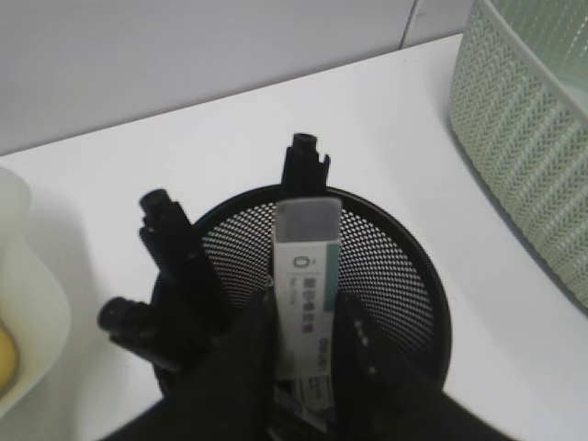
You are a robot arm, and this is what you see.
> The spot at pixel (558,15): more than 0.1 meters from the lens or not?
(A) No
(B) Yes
(B)
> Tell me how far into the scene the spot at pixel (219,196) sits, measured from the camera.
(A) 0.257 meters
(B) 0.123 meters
(A)
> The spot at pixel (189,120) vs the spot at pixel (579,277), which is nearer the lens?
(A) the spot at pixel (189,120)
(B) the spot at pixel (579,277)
(B)
